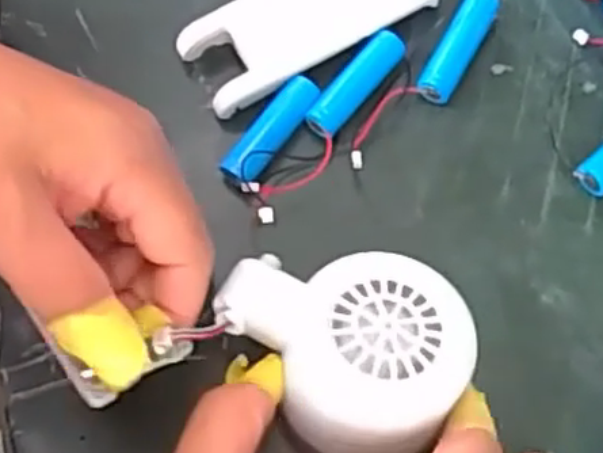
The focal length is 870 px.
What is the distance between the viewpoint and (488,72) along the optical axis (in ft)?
1.20

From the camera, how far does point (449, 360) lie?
10.66 inches

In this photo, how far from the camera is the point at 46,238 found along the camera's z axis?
0.823ft

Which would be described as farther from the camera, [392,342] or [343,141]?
[343,141]

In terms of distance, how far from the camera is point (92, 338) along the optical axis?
252mm

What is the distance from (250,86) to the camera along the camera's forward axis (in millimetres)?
348

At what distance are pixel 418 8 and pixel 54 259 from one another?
191 mm

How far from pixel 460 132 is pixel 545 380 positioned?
104 millimetres

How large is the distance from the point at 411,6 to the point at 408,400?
0.17 meters

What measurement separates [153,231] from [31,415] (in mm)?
102

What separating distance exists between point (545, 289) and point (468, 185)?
2.01 inches

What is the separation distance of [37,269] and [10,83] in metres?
0.06

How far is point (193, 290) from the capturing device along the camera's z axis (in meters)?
0.28

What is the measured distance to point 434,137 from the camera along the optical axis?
0.36m

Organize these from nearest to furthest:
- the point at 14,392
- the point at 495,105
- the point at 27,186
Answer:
the point at 27,186 → the point at 14,392 → the point at 495,105

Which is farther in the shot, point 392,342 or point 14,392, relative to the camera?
point 14,392

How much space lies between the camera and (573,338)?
0.33 meters

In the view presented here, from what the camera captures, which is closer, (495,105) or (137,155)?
(137,155)

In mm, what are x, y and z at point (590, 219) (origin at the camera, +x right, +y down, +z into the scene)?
(113, -3, 343)

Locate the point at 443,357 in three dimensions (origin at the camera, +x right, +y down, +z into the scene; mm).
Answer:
(44, 40, 270)

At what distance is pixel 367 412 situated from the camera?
26.3cm

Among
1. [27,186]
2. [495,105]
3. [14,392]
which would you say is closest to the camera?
[27,186]

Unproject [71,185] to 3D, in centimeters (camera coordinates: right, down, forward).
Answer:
(-6.8, -1.2, 25.9)
